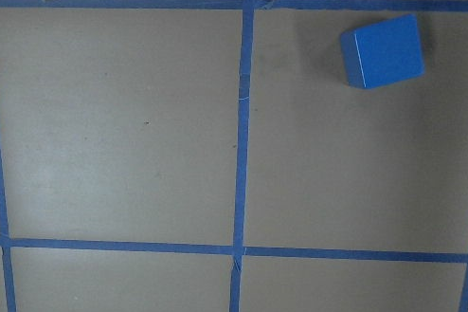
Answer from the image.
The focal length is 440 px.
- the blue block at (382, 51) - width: 6.4cm
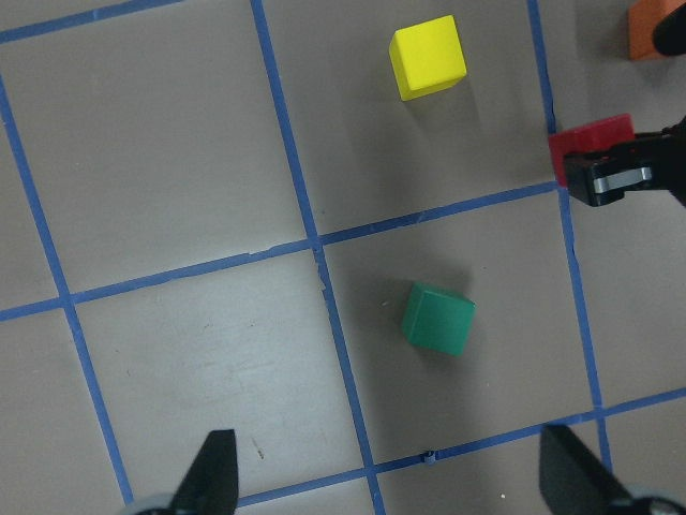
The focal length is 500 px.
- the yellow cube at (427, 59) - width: 5.9cm
